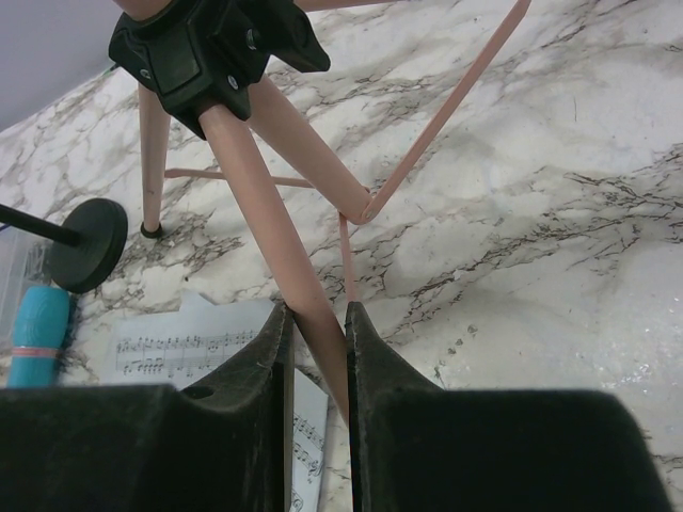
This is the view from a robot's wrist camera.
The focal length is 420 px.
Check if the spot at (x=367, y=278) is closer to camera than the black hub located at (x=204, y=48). No
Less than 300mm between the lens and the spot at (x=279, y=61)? No
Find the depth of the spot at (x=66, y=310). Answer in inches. ~16.9in
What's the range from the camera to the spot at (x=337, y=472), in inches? ~10.6in
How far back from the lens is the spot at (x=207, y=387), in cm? ~7.7cm
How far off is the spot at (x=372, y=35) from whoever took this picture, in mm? ~382mm
